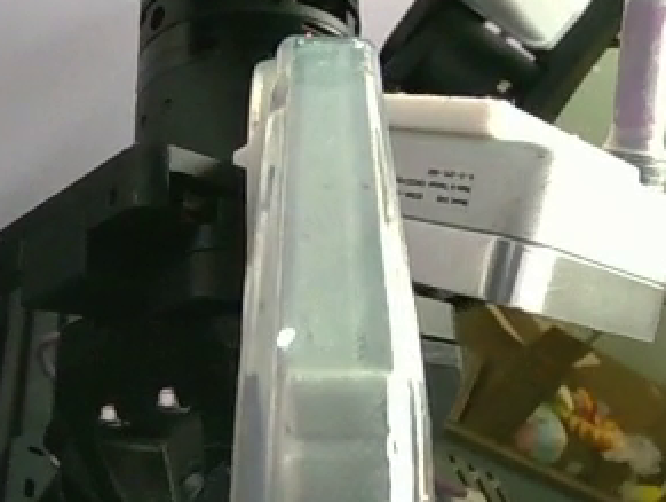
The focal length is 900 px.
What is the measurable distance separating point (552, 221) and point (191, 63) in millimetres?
102

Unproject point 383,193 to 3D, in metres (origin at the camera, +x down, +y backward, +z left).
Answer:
(-0.005, -0.078, -0.004)

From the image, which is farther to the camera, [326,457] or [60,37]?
[60,37]

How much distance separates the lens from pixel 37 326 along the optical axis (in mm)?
711

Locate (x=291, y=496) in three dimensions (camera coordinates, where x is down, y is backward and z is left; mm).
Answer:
(15, -57, 3)

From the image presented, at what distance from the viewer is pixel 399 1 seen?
2.315ft

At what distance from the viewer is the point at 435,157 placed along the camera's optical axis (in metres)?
0.139

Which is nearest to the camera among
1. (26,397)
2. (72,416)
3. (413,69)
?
(72,416)

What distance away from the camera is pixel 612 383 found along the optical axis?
3338mm

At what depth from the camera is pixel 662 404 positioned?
11.259ft

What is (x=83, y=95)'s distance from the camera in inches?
27.29

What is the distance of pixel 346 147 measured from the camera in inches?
3.18

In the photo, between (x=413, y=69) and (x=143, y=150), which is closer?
(x=143, y=150)

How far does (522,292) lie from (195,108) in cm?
9.5

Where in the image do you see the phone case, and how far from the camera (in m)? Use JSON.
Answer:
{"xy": [328, 404], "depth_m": 0.059}

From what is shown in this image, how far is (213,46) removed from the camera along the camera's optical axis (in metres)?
0.198

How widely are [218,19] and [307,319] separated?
0.149 meters
